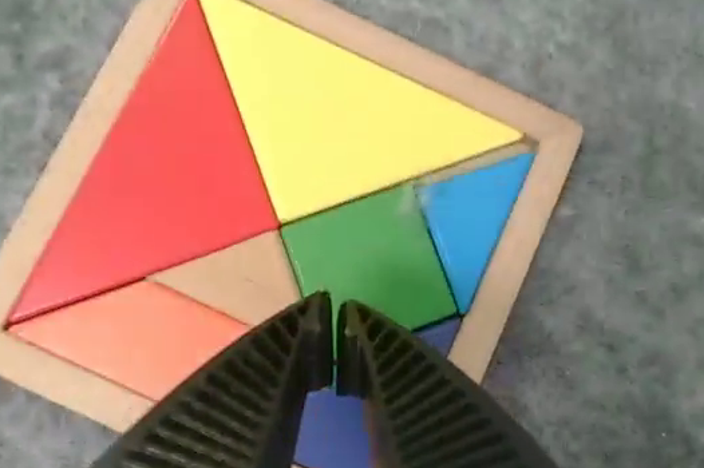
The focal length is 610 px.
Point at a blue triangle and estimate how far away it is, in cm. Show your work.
Position in the image: (467, 207)
Opposite edges: (420, 200), (500, 234)
Apparent span = √((500 - 420)² + (234 - 200)²) = 87 px
Physical span ≈ 2.4 cm
Distance from the camera = focal length · physical span / apparent span = 610 · 2.4 / 87 = 16.8 cm
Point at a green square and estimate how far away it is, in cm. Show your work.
Position in the image: (363, 250)
Opposite edges: (303, 293), (433, 246)
Apparent span = √((433 - 303)² + (293 - 246)²) = 138 px
Physical span ≈ 3.8 cm
Distance from the camera = focal length · physical span / apparent span = 610 · 3.8 / 138 = 16.8 cm
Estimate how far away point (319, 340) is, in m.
0.121
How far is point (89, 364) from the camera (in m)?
0.155
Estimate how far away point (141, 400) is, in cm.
15.4
